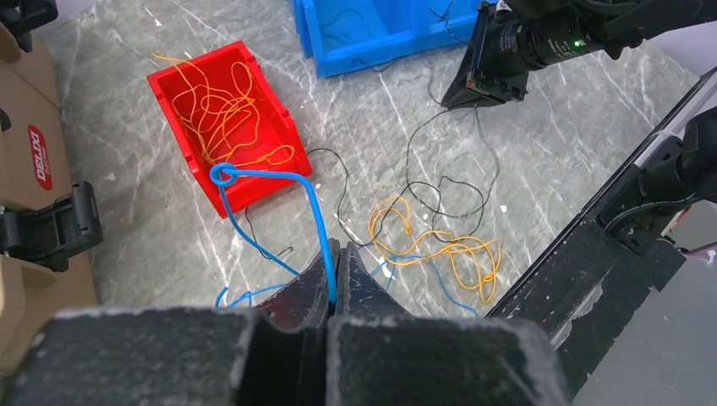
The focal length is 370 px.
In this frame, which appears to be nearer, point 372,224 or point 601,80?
point 372,224

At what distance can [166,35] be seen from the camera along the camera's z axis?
0.533 meters

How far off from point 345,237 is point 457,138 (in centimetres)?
21.2

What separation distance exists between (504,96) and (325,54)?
0.746 feet

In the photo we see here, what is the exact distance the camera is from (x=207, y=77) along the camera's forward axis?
0.451 m

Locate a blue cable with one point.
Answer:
(313, 203)

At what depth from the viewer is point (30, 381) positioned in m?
0.030

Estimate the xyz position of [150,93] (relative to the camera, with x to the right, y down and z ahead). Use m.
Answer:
(-0.284, -0.154, 0.498)

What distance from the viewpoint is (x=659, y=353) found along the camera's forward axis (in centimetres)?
42.5

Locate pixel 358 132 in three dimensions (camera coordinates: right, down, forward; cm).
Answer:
(0.1, -10.0, 50.2)

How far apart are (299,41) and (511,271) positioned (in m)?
0.417

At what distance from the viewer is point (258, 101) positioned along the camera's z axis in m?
0.474

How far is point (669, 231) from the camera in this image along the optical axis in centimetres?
48.3

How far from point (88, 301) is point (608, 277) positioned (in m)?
0.597

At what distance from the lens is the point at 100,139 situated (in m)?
0.469

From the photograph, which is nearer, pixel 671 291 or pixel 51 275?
pixel 51 275

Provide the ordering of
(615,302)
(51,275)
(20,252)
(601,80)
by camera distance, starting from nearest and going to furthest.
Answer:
(20,252) → (51,275) → (615,302) → (601,80)

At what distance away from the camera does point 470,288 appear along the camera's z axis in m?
0.439
